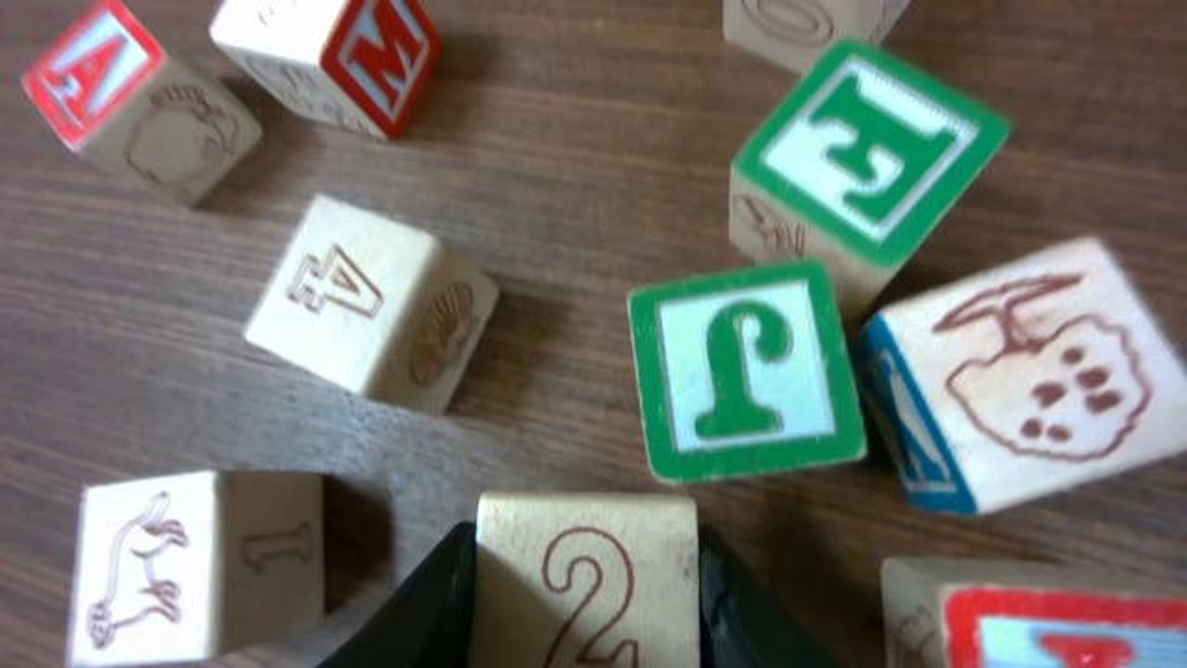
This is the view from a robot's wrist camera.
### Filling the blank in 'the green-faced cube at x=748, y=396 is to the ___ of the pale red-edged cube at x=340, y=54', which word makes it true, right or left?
Right.

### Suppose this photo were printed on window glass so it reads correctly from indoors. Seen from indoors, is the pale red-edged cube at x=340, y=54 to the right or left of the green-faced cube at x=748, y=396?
Left.

